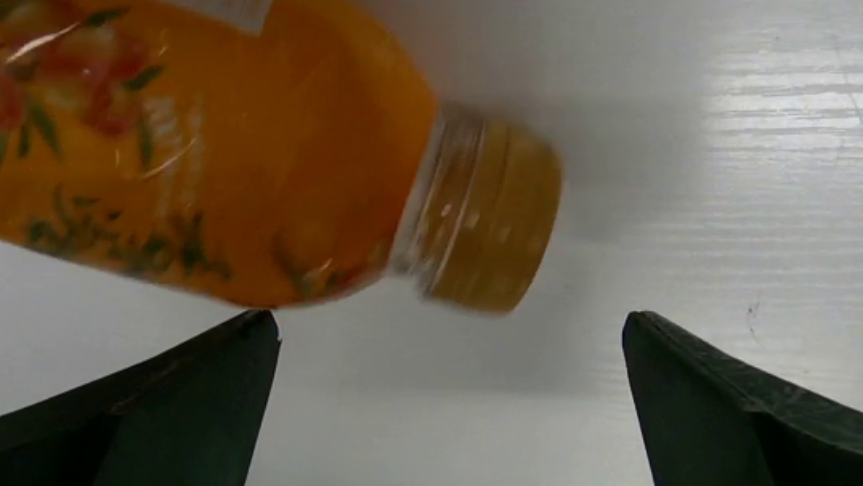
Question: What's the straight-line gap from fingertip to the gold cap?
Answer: 4.8 centimetres

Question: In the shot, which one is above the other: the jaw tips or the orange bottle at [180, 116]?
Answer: The orange bottle at [180, 116]

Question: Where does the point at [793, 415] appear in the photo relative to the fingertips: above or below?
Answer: Below

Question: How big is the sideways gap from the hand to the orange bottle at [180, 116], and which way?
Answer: Left by 4.0 centimetres

